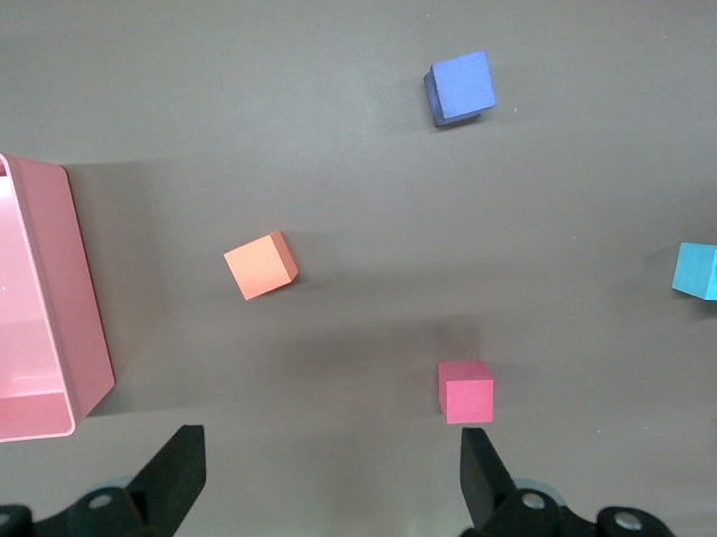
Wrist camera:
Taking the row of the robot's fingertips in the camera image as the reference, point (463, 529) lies below it.
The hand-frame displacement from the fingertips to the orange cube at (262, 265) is 10.4 cm left, 4.2 cm up and 33.9 cm forward.
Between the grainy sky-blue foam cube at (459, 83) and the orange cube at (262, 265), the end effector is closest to the orange cube.
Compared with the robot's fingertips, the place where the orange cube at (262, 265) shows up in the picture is higher.
